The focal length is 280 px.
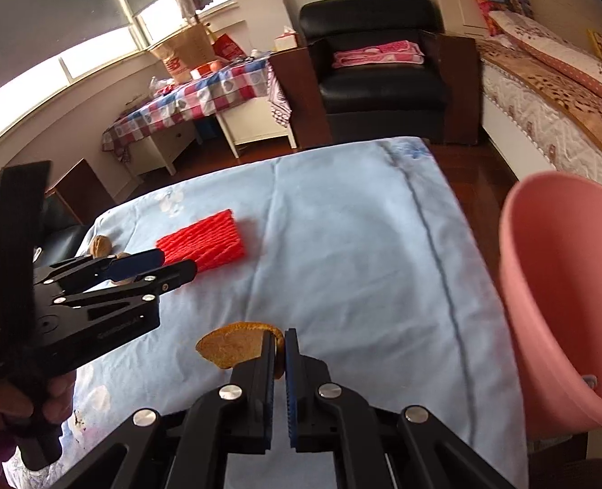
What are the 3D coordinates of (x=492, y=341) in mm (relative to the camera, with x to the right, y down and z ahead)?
(116, 54, 130)

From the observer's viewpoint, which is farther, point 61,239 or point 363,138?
point 363,138

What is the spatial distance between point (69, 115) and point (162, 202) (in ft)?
5.702

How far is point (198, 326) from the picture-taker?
0.206 m

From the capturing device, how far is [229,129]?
4.756 ft

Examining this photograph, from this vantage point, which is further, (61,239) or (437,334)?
(61,239)

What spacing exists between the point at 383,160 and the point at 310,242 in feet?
0.390

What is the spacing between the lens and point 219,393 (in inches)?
2.85

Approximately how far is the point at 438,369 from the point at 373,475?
0.111 meters

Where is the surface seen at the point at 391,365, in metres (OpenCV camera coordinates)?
(0.055, 0.070, 0.148)

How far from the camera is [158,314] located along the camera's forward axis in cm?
13.7

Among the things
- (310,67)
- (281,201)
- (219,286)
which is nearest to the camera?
(219,286)

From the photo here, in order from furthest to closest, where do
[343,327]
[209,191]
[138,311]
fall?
[209,191] → [343,327] → [138,311]

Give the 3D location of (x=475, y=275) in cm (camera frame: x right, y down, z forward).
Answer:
(12.1, 1.8, 16.3)

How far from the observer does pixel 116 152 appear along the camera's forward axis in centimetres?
156.8

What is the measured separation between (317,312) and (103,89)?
2.186 meters

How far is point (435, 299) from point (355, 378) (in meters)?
0.073

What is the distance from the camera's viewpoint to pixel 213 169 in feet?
5.146

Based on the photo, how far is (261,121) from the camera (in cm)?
137.0

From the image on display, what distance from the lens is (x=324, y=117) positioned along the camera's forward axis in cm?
121.8

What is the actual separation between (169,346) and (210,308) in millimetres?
48

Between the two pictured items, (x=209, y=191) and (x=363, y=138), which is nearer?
(x=209, y=191)

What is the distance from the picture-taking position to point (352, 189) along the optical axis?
26.8 cm
